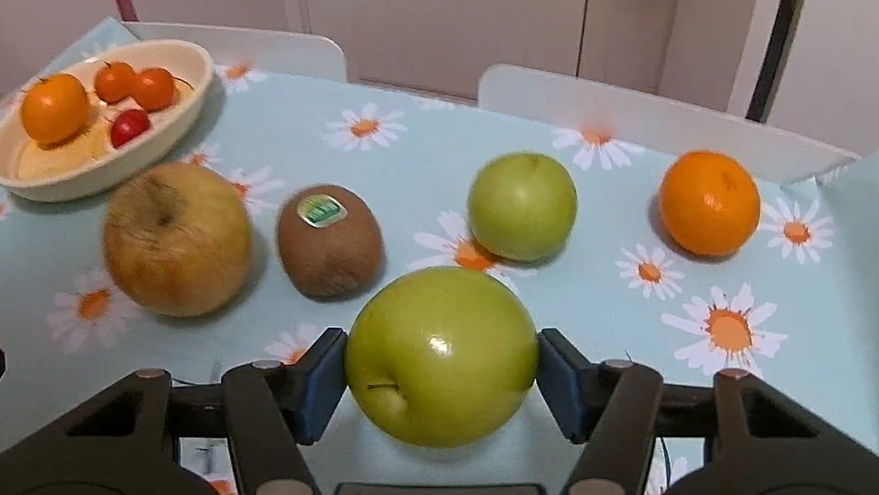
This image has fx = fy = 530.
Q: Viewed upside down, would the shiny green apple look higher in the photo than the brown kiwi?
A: yes
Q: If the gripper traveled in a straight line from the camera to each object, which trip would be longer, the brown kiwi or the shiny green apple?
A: the brown kiwi
